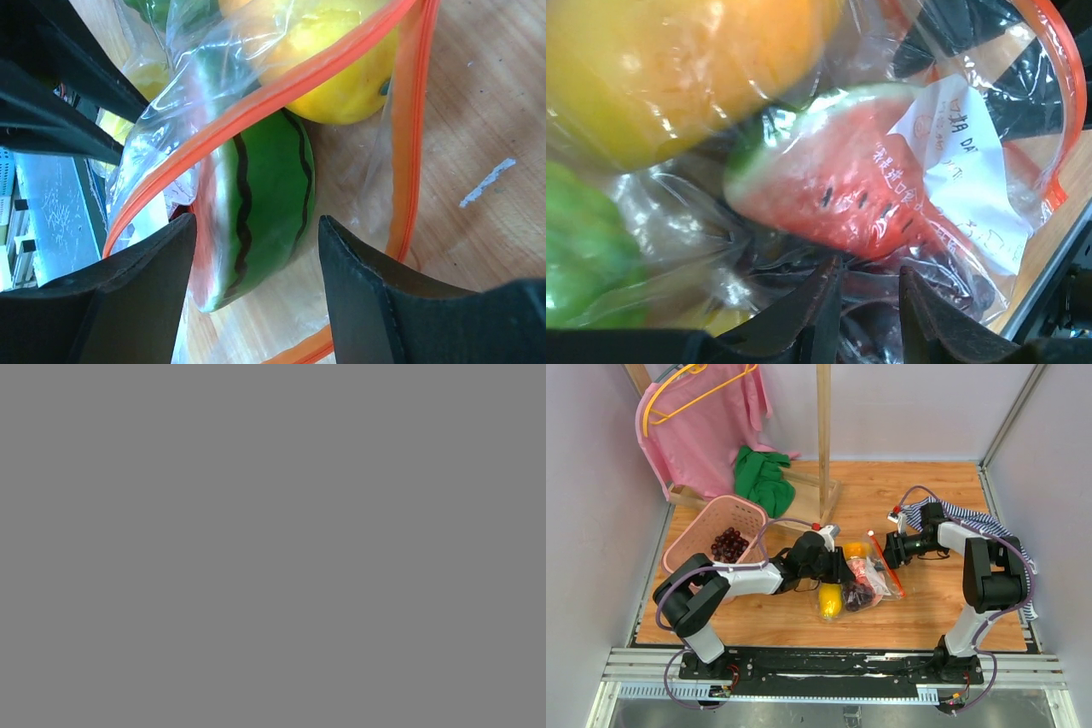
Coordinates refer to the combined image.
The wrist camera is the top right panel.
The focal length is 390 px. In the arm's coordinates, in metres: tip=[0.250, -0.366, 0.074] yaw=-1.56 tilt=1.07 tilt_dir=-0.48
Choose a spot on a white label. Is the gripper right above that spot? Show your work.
White label: pixel (955, 170)
Going straight down, the gripper lands at: (859, 268)
Gap right in the picture ≈ 0.026 m
Gap up in the picture ≈ 0.039 m
Picture right, in the arm's axes = (cos(yaw), sin(yaw)) = (cos(-1.56), sin(-1.56)) = (0.011, -1.000)
Picture up, in the arm's axes = (-sin(yaw), cos(yaw)) = (1.000, 0.011)
Move = gap right × picture right + gap up × picture up = 0.026 × (0.011, -1.000) + 0.039 × (1.000, 0.011) = (0.039, -0.026) m
New position = tip + move = (0.250, -0.366) + (0.039, -0.026) = (0.289, -0.392) m
Distance to move = √(0.039² + (-0.026)²) = 0.047 m
Lined up (within 0.02 m)? 0.047 ≥ 0.02, so no
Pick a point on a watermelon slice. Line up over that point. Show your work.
Watermelon slice: pixel (835, 193)
Going straight down, the gripper lands at: (859, 268)
Gap right in the picture ≈ -0.018 m
Gap up in the picture ≈ 0.027 m
Picture right, in the arm's axes = (cos(yaw), sin(yaw)) = (cos(-1.56), sin(-1.56)) = (0.011, -1.000)
Picture up, in the arm's axes = (-sin(yaw), cos(yaw)) = (1.000, 0.011)
Move = gap right × picture right + gap up × picture up = -0.018 × (0.011, -1.000) + 0.027 × (1.000, 0.011) = (0.027, 0.018) m
New position = tip + move = (0.250, -0.366) + (0.027, 0.018) = (0.277, -0.348) m
Distance to move = √(0.027² + 0.018²) = 0.032 m
Lined up before the move (within 0.02 m)? 0.032 ≥ 0.02, so no
